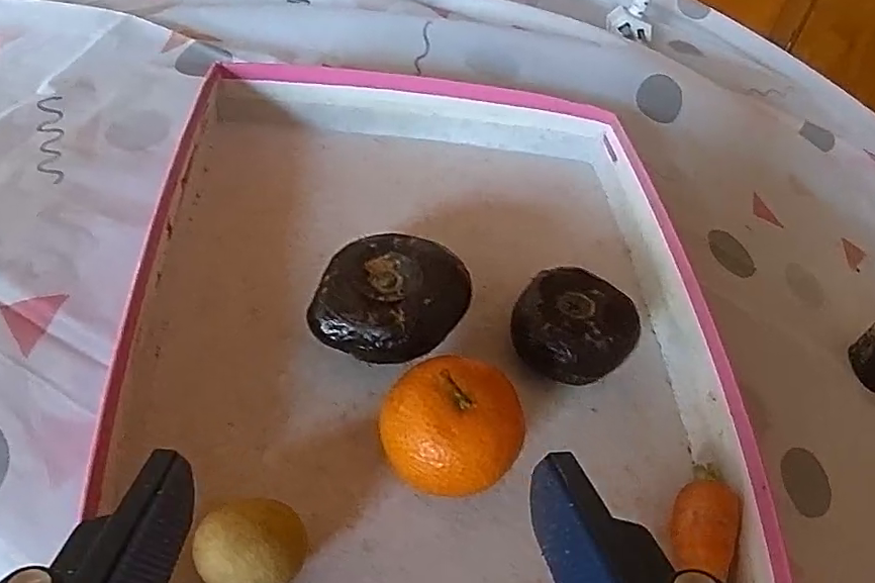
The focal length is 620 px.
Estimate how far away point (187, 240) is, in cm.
21.7
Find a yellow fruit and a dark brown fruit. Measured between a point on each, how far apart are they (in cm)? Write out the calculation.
Yellow fruit: at (250, 546), depth ≈ 13.4 cm
Dark brown fruit: at (390, 299), depth ≈ 18.0 cm
Difference across the image ≈ 6.6 cm
Depth difference = 18.0 - 13.4 = 4.6 cm
Total distance = √(difference across the image² + depth difference²) = √(6.6² + 4.6²) = 8.0 cm
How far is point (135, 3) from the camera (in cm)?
34.6
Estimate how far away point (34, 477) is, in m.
0.158
